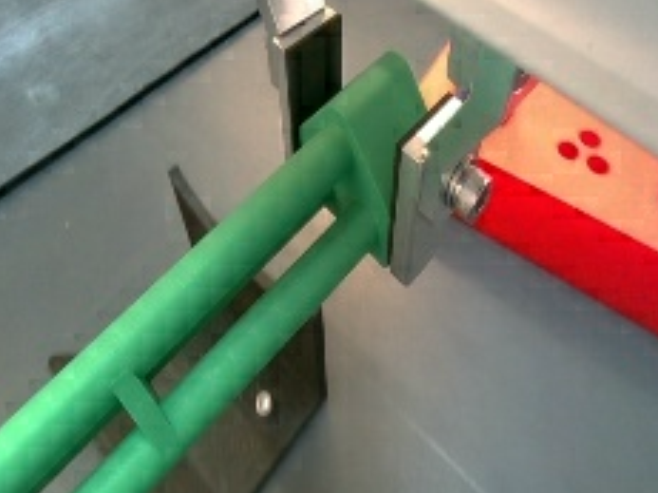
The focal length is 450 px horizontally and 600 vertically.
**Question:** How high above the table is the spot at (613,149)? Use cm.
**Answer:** 5.0 centimeters.

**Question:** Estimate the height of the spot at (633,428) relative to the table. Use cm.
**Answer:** 0.0 centimeters.

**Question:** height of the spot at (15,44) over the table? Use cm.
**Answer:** 5.4 centimeters.

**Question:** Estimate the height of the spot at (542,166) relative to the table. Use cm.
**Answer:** 5.0 centimeters.

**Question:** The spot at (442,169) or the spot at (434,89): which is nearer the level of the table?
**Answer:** The spot at (434,89).

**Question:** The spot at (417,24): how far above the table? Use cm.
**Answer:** 0.0 centimeters.

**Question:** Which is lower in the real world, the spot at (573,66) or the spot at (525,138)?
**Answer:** The spot at (525,138).

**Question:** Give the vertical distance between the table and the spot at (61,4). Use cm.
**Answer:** 6.0 centimeters.

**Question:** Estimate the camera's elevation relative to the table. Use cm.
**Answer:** 25.5 centimeters.

